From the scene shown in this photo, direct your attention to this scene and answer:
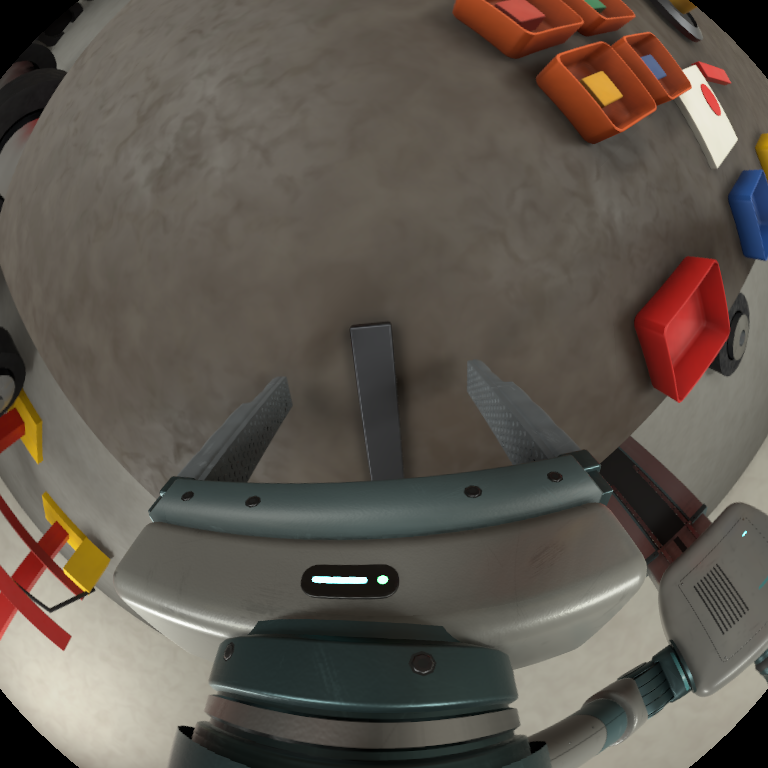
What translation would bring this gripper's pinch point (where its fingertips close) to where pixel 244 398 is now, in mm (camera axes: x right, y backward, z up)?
(-116, -28, -13)

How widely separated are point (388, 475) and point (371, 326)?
0.130 metres

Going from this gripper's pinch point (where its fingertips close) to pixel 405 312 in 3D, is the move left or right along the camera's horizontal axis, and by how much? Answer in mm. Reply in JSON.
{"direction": "right", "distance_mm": 21}

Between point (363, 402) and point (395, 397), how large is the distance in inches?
0.97

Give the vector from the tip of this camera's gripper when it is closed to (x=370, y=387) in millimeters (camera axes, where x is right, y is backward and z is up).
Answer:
(-5, -12, -3)

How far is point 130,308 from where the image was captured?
20.2cm

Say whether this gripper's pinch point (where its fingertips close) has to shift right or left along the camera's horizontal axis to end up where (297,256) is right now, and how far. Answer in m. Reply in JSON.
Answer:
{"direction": "left", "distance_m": 0.058}

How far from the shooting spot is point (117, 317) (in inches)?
8.04

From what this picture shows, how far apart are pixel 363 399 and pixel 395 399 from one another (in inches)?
0.96

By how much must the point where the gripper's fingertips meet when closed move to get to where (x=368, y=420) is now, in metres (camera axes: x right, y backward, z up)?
(-0.007, -0.022, -0.029)

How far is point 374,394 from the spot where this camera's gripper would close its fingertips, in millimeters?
16

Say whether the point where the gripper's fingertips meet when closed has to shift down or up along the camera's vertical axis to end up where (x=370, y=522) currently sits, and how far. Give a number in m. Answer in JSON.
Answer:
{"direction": "down", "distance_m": 0.032}

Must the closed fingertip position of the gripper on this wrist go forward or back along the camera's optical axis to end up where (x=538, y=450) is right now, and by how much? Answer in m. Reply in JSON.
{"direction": "back", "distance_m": 0.108}

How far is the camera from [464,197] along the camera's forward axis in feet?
0.586

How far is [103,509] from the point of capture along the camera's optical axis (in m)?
1.704

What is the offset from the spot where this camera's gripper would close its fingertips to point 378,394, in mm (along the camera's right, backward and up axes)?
(1, -14, -8)

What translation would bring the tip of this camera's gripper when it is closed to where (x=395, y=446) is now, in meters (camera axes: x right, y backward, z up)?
(0.014, -0.031, -0.052)

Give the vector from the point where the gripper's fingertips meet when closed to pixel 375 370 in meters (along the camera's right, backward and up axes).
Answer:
(-0.001, -0.007, 0.010)

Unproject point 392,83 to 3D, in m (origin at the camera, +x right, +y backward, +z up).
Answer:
(0.006, -0.141, 0.228)

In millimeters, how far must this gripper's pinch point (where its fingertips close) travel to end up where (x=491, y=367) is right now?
94
